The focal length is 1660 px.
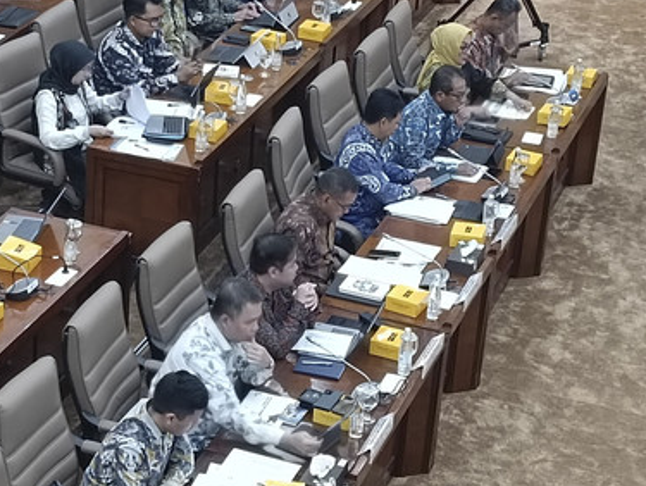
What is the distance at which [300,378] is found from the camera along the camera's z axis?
6474mm

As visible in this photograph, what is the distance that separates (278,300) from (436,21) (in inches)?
244

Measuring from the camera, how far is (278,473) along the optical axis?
19.2 feet

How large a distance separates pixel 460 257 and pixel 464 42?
8.13 ft

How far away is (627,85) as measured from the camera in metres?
11.9

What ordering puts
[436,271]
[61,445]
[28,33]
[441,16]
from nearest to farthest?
1. [61,445]
2. [436,271]
3. [28,33]
4. [441,16]

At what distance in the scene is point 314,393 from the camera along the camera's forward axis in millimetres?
6261

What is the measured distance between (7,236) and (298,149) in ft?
5.98

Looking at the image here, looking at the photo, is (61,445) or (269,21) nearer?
(61,445)

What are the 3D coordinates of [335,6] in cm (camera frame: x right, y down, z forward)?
(7, -146, 1024)

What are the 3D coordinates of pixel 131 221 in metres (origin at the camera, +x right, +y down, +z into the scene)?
(-0.95, -0.11, 8.19)

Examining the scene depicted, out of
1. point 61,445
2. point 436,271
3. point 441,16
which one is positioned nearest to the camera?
point 61,445

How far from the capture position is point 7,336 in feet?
21.3

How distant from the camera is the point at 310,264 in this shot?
24.9 feet

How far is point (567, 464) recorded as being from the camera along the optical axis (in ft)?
24.4

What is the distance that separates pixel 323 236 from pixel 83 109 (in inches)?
62.8

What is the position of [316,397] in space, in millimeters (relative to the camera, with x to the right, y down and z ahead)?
(-26, 579, 6234)

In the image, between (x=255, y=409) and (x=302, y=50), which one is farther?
(x=302, y=50)

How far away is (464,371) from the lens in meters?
7.84

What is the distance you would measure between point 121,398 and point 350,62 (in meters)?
4.46

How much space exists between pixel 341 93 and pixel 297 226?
1783 mm

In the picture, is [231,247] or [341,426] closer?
[341,426]

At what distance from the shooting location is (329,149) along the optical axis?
8882 mm
